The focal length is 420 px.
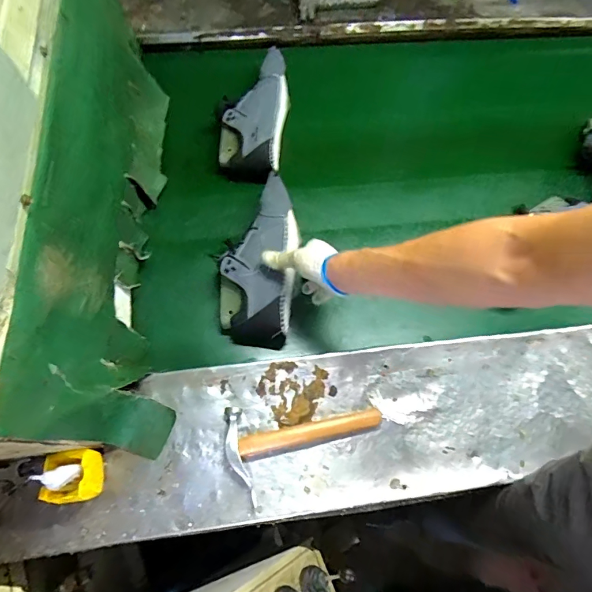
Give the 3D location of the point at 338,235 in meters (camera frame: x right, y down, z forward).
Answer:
(0.087, -0.123, 0.841)

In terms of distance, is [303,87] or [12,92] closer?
[12,92]

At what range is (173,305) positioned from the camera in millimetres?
774

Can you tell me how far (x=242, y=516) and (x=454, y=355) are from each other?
41.3 centimetres

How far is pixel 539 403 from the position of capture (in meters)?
0.67

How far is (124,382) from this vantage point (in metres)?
0.60

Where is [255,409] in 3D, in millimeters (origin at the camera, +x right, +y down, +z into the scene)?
(-62, 175, 644)

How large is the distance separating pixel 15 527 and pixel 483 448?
2.231ft

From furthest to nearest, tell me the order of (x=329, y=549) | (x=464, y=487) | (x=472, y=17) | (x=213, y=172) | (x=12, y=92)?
(x=329, y=549) → (x=472, y=17) → (x=213, y=172) → (x=464, y=487) → (x=12, y=92)

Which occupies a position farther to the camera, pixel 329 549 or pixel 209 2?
pixel 329 549

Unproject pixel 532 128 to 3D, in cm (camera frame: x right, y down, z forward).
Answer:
(60.6, -43.0, 106.7)

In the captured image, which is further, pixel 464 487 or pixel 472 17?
pixel 472 17

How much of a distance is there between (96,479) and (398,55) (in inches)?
42.10

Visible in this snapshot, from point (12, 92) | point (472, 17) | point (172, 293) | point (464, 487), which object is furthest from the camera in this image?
point (472, 17)

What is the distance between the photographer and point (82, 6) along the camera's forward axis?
25.29 inches

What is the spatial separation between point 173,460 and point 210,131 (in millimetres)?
692

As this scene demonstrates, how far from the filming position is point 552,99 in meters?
1.19

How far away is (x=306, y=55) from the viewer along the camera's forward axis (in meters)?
0.99

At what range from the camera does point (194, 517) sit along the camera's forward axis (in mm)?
584

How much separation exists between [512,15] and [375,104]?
0.38 m

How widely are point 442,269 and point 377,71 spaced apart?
2.506 feet

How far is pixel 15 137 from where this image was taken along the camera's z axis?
1.425 ft

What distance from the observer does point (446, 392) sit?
67.6cm
